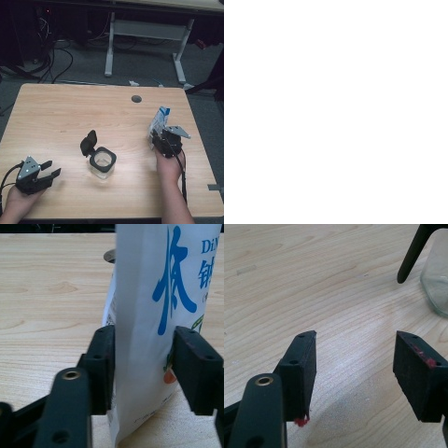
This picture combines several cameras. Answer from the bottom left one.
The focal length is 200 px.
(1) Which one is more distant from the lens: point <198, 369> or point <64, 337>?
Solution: Point <64, 337>
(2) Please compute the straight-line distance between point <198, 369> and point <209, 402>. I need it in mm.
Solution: About 14 millimetres
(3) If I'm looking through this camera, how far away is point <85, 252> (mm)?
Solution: About 331 millimetres
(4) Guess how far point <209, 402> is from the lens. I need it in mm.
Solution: About 73 millimetres
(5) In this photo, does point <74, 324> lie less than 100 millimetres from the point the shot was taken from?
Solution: No
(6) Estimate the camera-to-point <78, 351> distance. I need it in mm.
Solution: About 199 millimetres
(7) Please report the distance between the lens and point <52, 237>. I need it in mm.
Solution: About 381 millimetres
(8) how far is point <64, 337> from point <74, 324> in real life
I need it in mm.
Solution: About 20 millimetres
